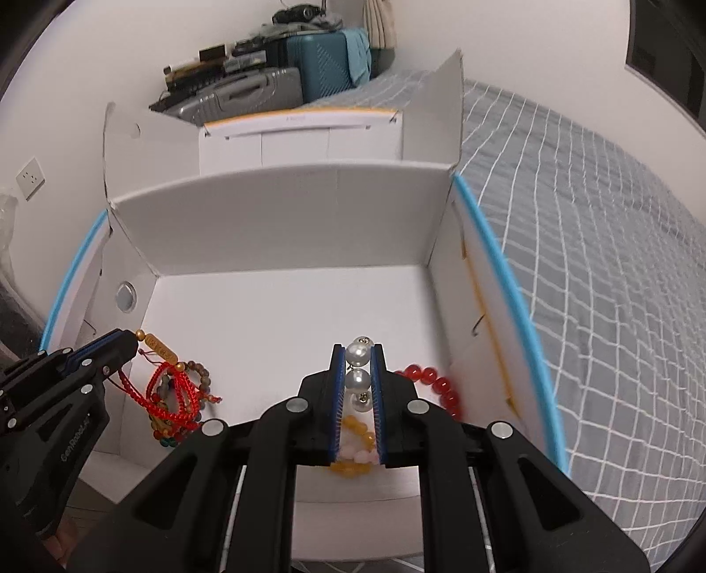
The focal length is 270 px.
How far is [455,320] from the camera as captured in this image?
0.694 ft

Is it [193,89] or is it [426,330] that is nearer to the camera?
[426,330]

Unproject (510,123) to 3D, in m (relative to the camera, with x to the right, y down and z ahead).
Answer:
(0.464, -0.508, 0.637)

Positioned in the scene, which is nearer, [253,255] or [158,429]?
[158,429]

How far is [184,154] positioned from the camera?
0.319m

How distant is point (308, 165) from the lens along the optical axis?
0.620 feet

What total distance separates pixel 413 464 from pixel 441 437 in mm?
12

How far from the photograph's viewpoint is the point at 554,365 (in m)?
0.214

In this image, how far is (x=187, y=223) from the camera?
21.6 centimetres

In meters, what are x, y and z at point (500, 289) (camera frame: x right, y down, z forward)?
(0.077, 0.001, 0.137)

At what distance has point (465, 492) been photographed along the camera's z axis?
0.141 feet

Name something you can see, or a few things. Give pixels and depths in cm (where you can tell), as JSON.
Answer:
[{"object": "open white cardboard box", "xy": [283, 221], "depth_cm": 22.8}, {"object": "gold tag", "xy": [161, 348], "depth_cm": 14.3}, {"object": "grey checked cover", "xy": [596, 247]}]

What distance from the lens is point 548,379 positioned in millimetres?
99

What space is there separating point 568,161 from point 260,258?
827 mm

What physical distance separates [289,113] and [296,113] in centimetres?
1.1

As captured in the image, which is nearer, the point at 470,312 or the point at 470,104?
the point at 470,312

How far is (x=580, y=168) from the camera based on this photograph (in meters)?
0.536

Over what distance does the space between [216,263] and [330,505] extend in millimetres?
255
